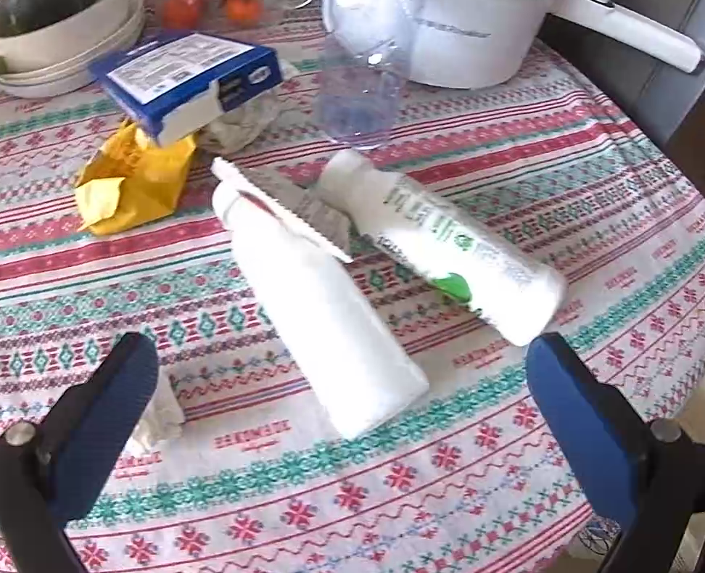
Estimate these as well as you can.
Camera distance of the bowl @ (70, 29)? (Unit: millimeters) No need to be exact.
Answer: 255 millimetres
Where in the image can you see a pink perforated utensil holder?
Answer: The camera can't see the pink perforated utensil holder from here.
From where this photo was taken, how far away is the crumpled yellow wrapper @ (135, 188)? (Unit: millimeters) No need to be exact.
Answer: 234 millimetres
Is the point at (226, 340) nearer than 200 millimetres to the camera or not?
Answer: no
